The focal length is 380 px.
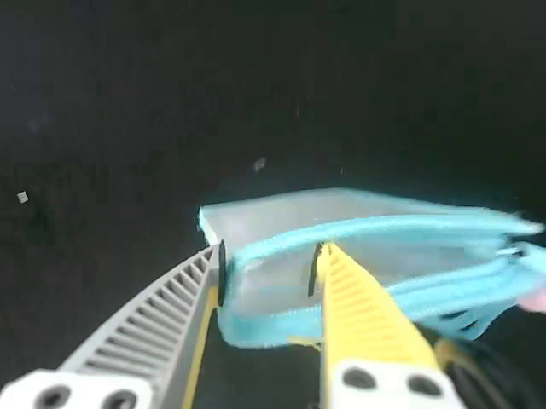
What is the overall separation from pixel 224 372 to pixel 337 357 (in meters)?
0.27

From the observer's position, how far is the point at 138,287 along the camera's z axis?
13.28 inches

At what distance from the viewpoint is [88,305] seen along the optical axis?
333 mm

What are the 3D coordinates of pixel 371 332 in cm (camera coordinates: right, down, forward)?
(2.3, 3.0, 9.1)

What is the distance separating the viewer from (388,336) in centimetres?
8.9

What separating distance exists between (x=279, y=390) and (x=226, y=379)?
0.04 meters

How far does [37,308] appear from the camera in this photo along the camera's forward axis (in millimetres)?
334

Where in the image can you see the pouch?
(367,231)

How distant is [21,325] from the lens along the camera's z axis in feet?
1.09

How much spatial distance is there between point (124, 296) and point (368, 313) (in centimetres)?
28.8

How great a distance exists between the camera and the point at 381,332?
3.56 inches

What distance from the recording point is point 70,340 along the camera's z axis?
32.6 cm

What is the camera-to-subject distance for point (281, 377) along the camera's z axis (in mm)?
324

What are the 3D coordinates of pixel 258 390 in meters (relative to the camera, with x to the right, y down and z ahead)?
(-0.011, 0.154, 0.320)
